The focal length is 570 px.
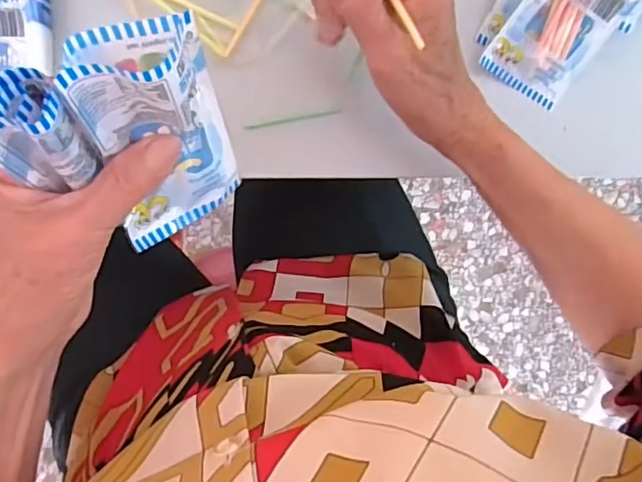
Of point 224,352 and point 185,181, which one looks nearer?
point 185,181

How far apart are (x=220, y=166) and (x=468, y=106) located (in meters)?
0.138

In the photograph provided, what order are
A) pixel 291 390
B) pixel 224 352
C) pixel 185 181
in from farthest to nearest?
pixel 224 352 > pixel 291 390 > pixel 185 181

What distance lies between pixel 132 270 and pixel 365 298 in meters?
0.295

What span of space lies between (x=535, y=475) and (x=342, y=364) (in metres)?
0.149

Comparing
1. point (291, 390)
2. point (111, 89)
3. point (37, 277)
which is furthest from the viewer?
point (291, 390)

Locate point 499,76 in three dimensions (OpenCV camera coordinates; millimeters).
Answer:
(119, -109, 379)

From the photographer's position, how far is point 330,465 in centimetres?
23.1

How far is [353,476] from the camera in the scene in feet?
0.732

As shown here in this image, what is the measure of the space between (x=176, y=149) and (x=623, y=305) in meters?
0.255

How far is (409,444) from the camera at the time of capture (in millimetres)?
227

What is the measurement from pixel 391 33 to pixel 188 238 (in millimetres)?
783

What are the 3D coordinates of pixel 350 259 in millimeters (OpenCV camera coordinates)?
(26, 16, 499)

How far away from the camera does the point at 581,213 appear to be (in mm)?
317

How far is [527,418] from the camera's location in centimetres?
24.6

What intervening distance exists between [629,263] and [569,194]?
0.163ft

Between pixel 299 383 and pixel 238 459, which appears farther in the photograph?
pixel 299 383

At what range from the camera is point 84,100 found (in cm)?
20.6

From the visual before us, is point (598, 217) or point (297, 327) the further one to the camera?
point (297, 327)

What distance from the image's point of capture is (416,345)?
417mm

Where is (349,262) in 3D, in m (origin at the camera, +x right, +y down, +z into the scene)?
(0.025, 0.019, 0.497)

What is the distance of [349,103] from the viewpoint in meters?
0.411

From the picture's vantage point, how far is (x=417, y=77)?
29.4 cm
